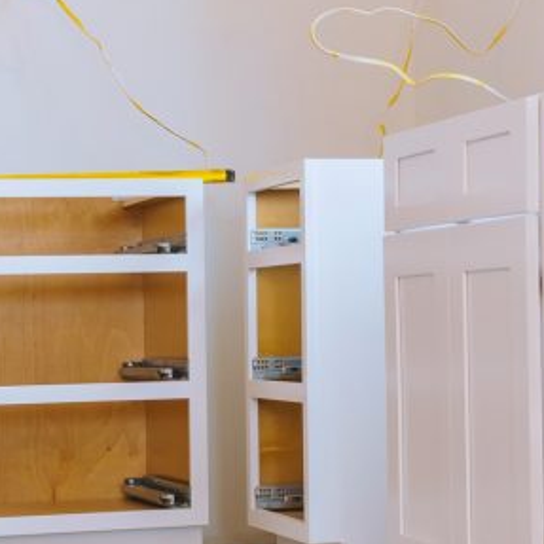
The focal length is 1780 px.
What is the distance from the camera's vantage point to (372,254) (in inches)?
132

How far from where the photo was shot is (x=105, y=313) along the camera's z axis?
13.4ft

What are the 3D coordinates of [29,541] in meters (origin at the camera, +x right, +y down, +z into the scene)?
(-0.50, 0.55, 3.68)

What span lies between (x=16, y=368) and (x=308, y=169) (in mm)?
1049

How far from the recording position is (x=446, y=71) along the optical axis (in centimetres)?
414

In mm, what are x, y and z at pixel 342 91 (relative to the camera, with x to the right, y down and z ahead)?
(171, -438, 4321)

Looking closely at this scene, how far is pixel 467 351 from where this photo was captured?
2.64 metres

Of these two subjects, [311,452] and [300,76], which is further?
[300,76]

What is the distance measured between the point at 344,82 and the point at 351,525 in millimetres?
1373

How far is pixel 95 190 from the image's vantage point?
3698 millimetres

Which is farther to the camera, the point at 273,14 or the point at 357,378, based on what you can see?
the point at 273,14

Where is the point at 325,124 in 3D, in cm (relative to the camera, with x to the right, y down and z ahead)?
(13, -36, 431)

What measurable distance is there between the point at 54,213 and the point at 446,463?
1.60 m

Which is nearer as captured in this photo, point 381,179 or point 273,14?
point 381,179

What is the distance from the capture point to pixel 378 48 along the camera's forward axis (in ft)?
14.3

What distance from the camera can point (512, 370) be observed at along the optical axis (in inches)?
98.2

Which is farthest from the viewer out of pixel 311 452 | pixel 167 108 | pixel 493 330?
pixel 167 108

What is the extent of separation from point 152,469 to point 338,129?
0.94m

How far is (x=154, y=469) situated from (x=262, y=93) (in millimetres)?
933

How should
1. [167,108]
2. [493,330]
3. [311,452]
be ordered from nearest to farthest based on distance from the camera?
[493,330] → [311,452] → [167,108]

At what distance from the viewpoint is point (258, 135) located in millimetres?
4265

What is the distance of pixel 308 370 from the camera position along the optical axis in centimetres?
331

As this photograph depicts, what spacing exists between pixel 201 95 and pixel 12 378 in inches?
31.6
